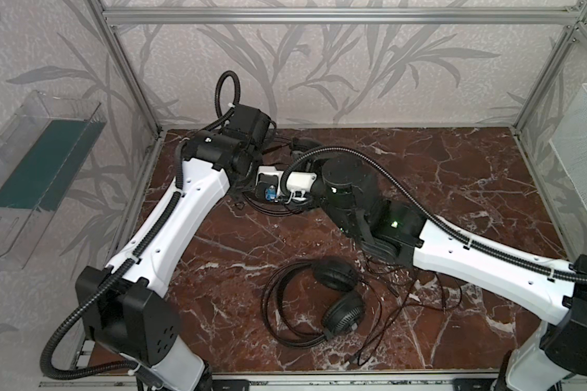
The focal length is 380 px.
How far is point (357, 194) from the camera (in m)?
0.51
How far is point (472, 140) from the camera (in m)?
1.21
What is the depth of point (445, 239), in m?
0.50
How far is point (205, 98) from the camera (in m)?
1.19
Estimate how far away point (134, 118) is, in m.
1.15
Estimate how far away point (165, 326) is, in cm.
46.0
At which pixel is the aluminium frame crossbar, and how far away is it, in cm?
(114, 17), 95.6 cm
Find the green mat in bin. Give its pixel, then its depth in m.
(59, 152), 0.678 m
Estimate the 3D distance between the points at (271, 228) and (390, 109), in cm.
54.5
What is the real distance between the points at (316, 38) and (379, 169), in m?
0.64
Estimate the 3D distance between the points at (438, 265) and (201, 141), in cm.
37.3
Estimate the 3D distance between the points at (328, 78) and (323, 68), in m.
0.04
